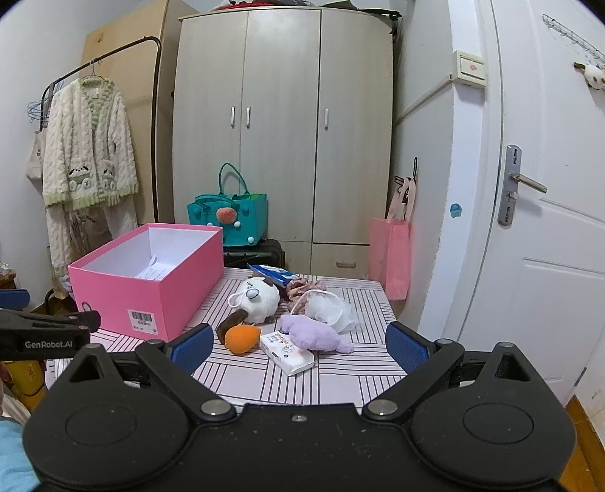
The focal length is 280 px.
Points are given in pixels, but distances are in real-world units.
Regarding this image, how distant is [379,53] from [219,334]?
1.350 metres

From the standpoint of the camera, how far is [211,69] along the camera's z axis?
1.054 meters

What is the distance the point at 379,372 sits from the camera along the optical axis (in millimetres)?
361

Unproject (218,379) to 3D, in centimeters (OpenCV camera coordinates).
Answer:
(-10.3, 15.1, 33.3)

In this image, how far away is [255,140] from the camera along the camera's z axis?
1.188 metres

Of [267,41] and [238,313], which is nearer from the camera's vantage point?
[238,313]

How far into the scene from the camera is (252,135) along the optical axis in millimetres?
1180

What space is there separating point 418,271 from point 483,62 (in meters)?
0.653

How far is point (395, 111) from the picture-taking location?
119.7cm

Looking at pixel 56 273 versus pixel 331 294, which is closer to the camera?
pixel 331 294

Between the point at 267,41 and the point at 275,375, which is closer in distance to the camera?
the point at 275,375

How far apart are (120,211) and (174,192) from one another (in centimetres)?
37.4

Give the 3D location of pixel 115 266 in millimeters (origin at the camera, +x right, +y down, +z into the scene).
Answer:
(-373, 10, 492)

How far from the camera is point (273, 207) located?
4.265 feet

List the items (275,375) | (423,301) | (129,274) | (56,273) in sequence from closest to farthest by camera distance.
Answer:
(275,375), (129,274), (423,301), (56,273)

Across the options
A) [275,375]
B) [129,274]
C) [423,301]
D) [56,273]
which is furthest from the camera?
[56,273]

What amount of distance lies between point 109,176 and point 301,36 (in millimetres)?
1149

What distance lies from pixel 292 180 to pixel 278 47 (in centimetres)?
66.4

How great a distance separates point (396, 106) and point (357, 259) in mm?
812

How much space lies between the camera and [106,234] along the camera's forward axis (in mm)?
1439

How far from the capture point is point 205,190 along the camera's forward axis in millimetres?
1268

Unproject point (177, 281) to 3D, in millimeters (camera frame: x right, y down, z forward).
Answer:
(-181, 30, 397)

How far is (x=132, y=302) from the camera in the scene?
35.6 cm
